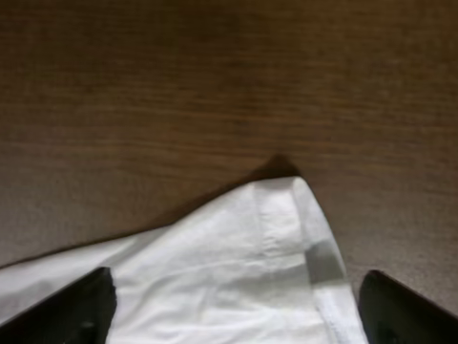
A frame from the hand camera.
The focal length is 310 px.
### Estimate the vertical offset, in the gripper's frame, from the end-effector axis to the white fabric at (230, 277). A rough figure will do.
Move the gripper 5 cm down.

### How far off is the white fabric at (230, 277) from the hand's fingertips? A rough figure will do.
8 cm in a straight line.

